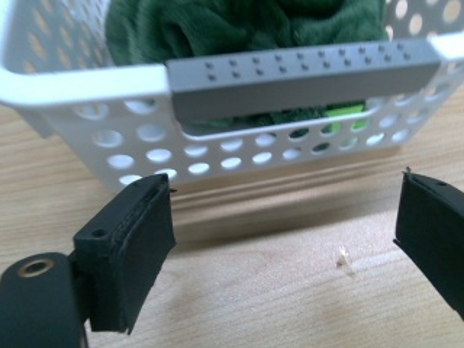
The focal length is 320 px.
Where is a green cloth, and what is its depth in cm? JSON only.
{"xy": [158, 31], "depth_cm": 12.7}
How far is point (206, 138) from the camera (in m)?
0.118
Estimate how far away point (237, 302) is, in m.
0.126
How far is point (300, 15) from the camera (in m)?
0.150
